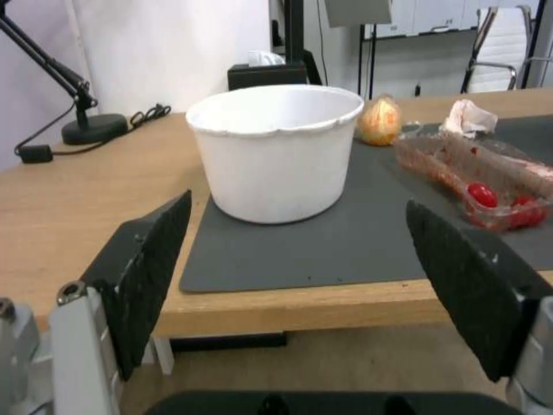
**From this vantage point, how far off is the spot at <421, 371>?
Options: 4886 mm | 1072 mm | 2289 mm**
1072 mm

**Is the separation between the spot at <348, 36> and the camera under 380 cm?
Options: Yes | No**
Yes

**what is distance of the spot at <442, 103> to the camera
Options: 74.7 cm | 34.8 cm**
74.7 cm

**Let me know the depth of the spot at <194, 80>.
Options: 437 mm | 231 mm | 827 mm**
827 mm

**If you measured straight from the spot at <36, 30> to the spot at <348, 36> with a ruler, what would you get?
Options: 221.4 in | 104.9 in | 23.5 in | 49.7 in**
104.9 in

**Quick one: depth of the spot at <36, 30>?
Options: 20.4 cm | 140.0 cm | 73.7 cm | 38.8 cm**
73.7 cm

